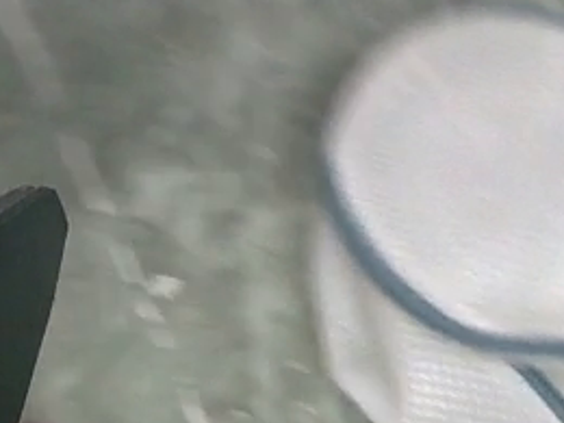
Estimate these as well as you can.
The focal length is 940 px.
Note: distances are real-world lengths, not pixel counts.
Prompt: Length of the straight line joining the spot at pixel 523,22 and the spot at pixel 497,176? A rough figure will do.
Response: 8 centimetres

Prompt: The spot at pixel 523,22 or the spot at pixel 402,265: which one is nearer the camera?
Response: The spot at pixel 402,265

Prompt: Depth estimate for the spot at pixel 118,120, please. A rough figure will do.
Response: 35 centimetres

